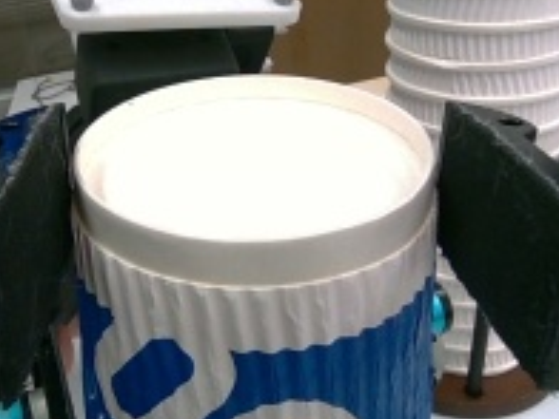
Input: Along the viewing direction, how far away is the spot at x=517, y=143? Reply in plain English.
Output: About 9.4 cm.
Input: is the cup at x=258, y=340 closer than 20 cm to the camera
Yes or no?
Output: Yes
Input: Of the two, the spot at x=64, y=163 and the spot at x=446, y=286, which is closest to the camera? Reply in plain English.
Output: The spot at x=64, y=163 is closer to the camera.
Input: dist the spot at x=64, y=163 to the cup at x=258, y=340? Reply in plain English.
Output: Estimated: 4.3 cm.
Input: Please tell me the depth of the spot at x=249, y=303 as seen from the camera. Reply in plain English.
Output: I'd estimate 8.2 cm.
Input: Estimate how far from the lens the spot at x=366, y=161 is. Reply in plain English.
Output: The spot at x=366, y=161 sits about 10.1 cm away.
